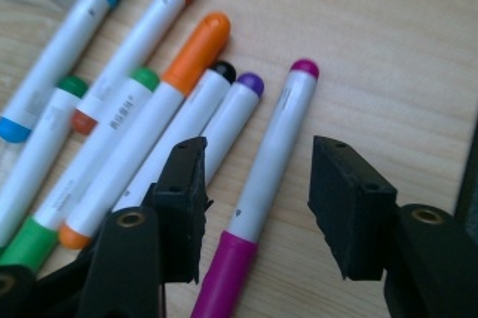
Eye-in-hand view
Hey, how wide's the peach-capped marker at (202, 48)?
around 1.3 cm
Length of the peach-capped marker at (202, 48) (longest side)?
around 13.5 cm
